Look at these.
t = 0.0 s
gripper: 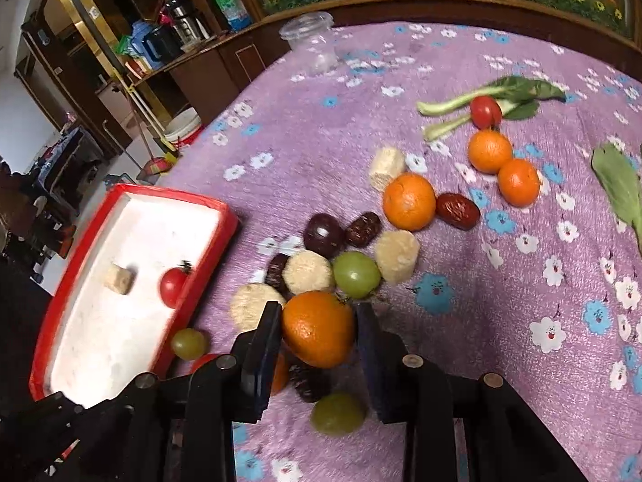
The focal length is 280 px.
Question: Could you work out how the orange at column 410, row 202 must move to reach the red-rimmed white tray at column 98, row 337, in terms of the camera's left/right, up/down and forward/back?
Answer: Left 27.8 centimetres; down 12.2 centimetres; forward 4.4 centimetres

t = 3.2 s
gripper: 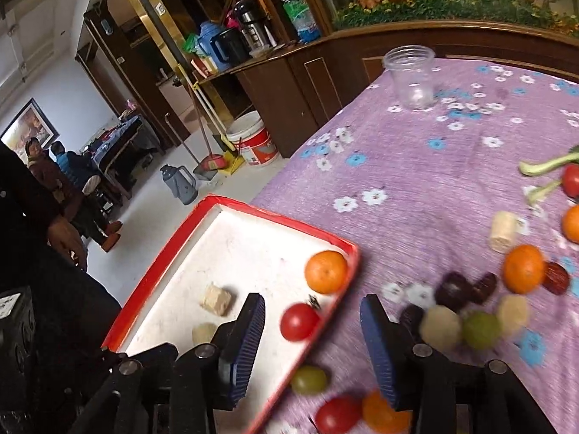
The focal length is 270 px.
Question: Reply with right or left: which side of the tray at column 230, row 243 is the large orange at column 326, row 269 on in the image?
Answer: Right

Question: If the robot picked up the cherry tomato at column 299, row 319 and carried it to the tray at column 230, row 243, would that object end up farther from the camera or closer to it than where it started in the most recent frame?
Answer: Farther

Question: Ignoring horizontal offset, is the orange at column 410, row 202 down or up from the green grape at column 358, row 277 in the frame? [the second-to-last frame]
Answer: Up

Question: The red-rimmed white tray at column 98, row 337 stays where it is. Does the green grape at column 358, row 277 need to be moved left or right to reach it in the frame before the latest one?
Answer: Left

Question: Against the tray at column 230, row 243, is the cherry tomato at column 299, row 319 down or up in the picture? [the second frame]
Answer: Down

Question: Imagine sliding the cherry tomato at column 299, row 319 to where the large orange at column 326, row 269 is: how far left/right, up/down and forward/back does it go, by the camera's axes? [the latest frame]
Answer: Right 2.0 centimetres; up 3.5 centimetres; forward 1.9 centimetres

